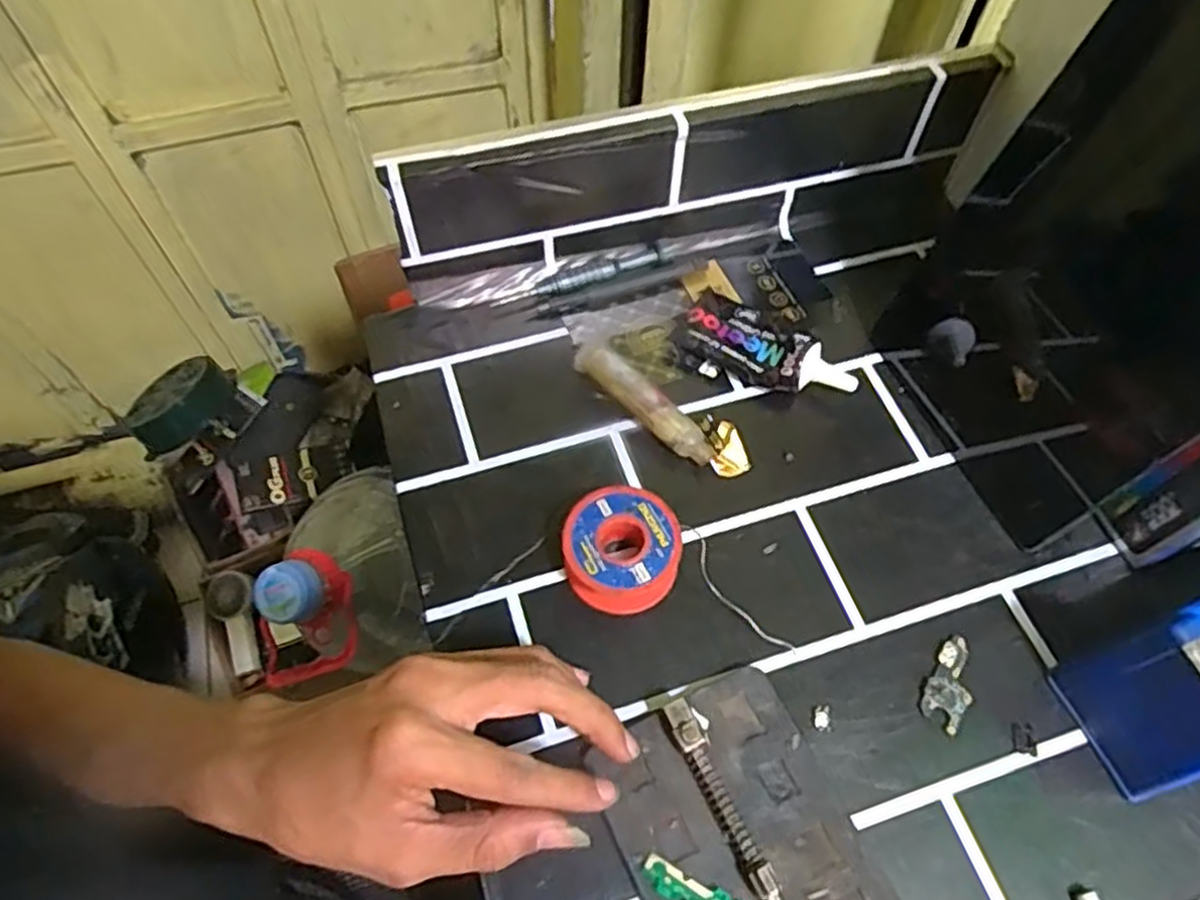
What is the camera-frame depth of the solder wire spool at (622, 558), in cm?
35.9
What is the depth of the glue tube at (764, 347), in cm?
42.2
